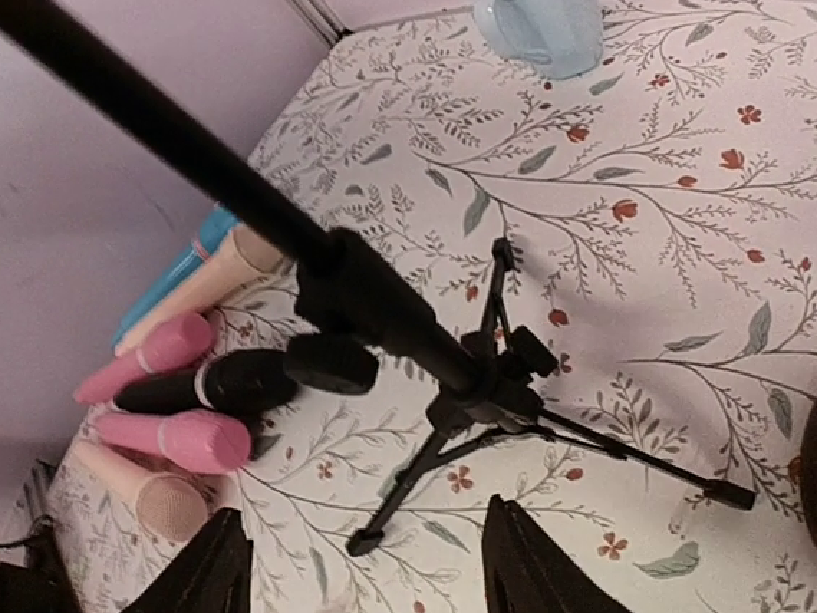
Suppose I mirror this picture across its horizontal axis. Would the glossy pale-blue mug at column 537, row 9 then appear on the right or left?
Options: right | left
right
After rotating the picture a whole turn, is the cream microphone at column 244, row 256 on the right or left of the glossy pale-blue mug?
Options: right | left
left
If a horizontal line swept down the image from its top edge, which would it touch first, the glossy pale-blue mug or the cream microphone?
Options: the glossy pale-blue mug | the cream microphone
the glossy pale-blue mug
Trimming the image upward from its lower edge, which of the cream microphone or the glossy pale-blue mug is the last to be trimmed off?
Options: the cream microphone | the glossy pale-blue mug
the glossy pale-blue mug
If this image were displayed normally, would the cream microphone show up on the left or right half?
Options: left | right
left
